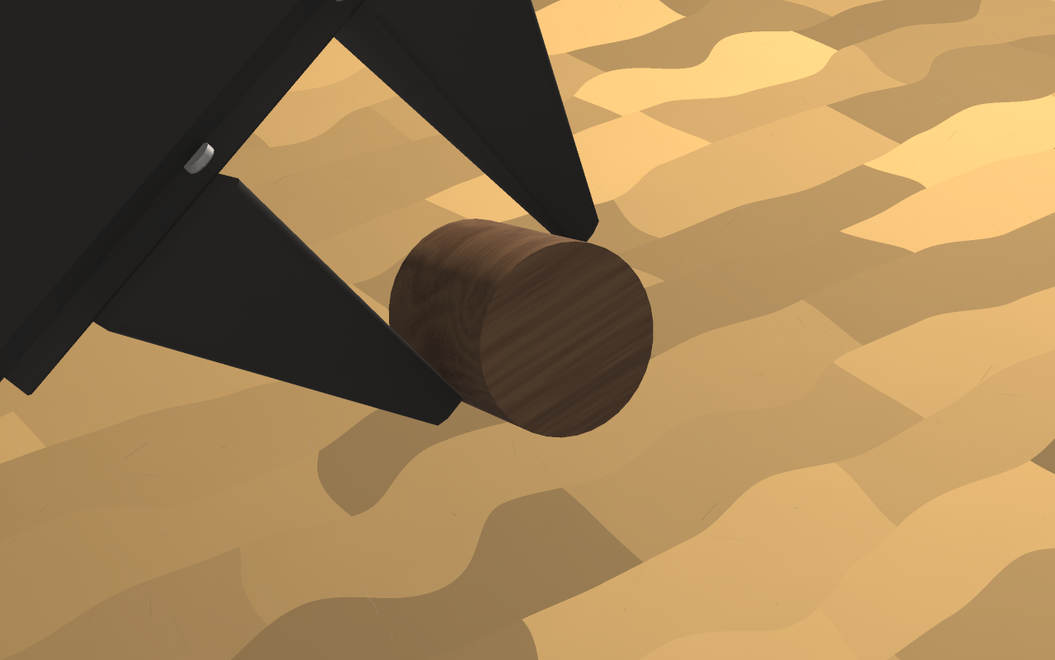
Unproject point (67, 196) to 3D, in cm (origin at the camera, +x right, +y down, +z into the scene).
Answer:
(-6.4, -1.9, 24.4)

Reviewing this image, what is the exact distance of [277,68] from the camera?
0.264 meters

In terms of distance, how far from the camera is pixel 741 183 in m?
1.087

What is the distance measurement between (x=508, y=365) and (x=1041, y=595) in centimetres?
56.4

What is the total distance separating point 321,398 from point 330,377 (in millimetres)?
620

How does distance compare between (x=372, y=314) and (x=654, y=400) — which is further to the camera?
(x=654, y=400)

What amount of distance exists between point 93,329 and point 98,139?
27.97 inches

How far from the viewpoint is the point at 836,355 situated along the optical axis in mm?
931

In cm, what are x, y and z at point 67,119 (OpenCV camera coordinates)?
(-6.4, -2.9, 24.2)

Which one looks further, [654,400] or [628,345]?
[654,400]

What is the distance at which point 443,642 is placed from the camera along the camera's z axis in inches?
29.25

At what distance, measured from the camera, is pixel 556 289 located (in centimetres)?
27.7

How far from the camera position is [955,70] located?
1.234 meters

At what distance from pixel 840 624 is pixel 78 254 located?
567 millimetres

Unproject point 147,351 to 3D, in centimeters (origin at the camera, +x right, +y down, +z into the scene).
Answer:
(-19.9, 1.1, 91.8)

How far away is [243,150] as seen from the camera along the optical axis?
1107 mm

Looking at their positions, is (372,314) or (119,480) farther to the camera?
(119,480)

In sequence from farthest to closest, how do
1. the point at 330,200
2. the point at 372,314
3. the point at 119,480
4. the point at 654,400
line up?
the point at 330,200 → the point at 654,400 → the point at 119,480 → the point at 372,314

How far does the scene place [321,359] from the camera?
0.270m

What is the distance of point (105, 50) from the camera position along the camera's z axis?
243 millimetres

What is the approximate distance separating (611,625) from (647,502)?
8.7 cm

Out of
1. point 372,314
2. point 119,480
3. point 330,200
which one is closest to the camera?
point 372,314

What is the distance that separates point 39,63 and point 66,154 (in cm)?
1.3
